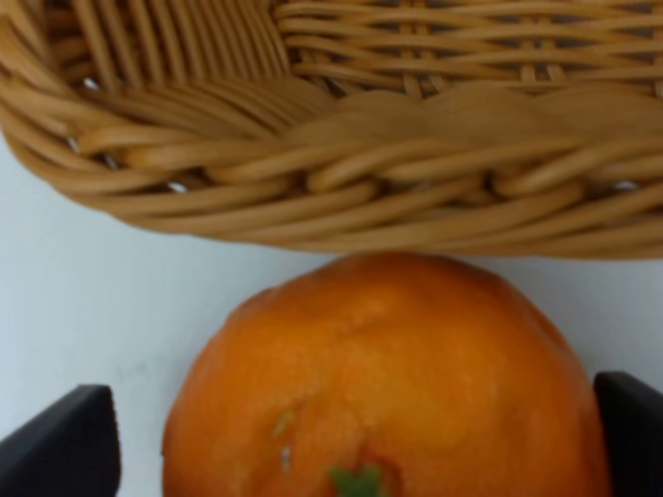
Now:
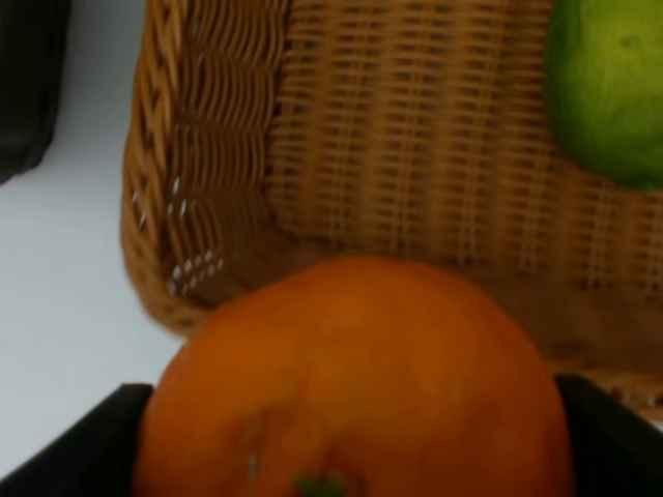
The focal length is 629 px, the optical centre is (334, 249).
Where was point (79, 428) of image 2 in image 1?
on the gripper
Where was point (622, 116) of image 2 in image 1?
out of view
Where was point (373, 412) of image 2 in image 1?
moved
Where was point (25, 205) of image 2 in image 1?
out of view
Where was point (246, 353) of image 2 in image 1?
moved
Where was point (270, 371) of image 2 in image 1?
moved
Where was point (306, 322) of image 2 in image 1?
moved
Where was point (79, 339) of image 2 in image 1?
[1, 358]
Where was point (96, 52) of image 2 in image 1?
out of view
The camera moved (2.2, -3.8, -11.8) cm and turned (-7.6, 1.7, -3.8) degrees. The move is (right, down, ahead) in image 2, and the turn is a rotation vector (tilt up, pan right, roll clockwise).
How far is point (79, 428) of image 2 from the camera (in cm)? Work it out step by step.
In image 1: it moves with the camera, so can't triangulate
Depth by eye ≈ 9.9 cm
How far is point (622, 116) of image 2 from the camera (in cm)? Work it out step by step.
In image 1: out of view, so can't triangulate
Depth by eye ≈ 20.9 cm
